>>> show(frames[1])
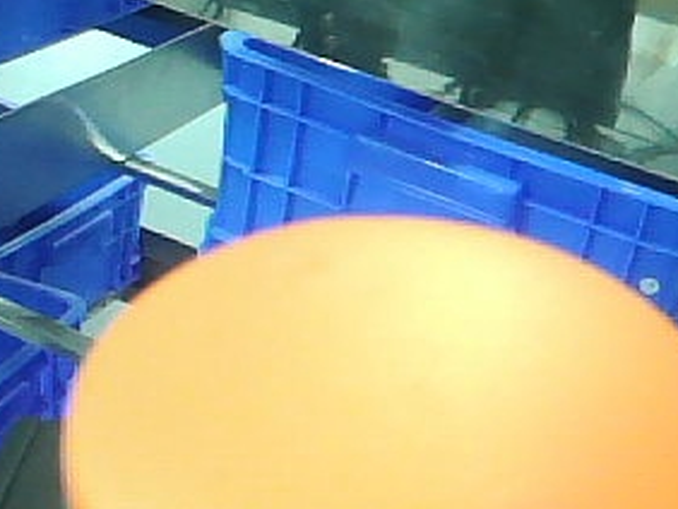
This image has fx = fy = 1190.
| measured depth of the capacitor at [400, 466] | 81 mm. |
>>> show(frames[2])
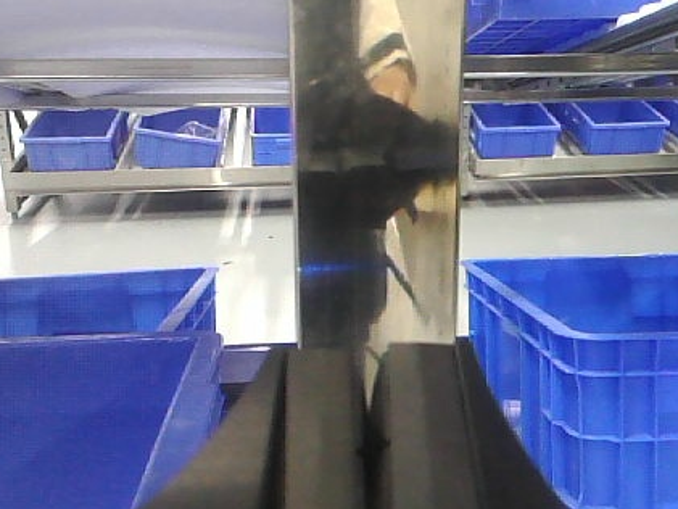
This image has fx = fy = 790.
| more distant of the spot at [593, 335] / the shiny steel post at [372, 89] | The spot at [593, 335]. |
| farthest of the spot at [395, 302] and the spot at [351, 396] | The spot at [395, 302]. |
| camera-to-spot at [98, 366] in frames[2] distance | 522 mm. |
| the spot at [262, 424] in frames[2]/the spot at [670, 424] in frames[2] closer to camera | The spot at [262, 424] in frames[2]. |
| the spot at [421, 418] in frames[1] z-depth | 83 mm. |
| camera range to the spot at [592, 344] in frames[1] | 89 mm. |
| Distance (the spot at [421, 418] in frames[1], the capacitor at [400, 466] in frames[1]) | 4 mm. |
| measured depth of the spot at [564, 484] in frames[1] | 81 mm. |
